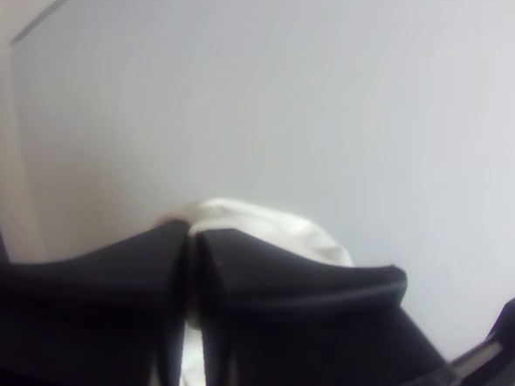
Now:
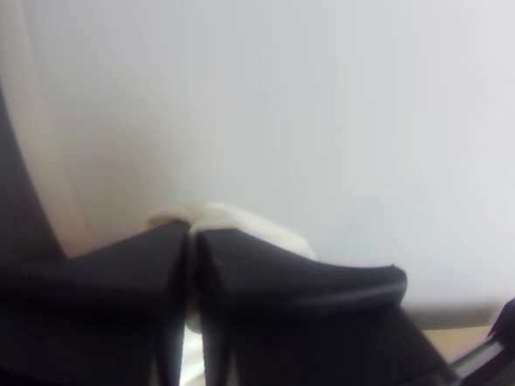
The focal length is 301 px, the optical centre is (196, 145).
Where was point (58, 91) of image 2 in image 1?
[44, 174]
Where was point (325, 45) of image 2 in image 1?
[304, 176]
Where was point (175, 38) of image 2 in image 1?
[168, 153]
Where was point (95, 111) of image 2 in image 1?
[81, 202]
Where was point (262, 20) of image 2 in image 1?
[250, 149]
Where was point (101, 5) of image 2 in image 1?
[95, 104]
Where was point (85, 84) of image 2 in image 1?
[72, 175]
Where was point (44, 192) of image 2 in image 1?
[18, 262]
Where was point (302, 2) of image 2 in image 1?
[288, 136]
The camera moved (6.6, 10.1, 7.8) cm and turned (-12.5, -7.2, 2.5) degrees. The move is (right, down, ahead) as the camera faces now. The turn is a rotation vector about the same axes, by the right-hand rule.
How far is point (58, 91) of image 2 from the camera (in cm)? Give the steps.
Same point in image 1: (44, 174)
Lens distortion: too large to triangulate
Depth by eye: about 101.8 cm
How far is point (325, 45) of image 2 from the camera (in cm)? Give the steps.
Same point in image 1: (304, 176)
Lens distortion: too large to triangulate
Depth by eye: about 46.6 cm
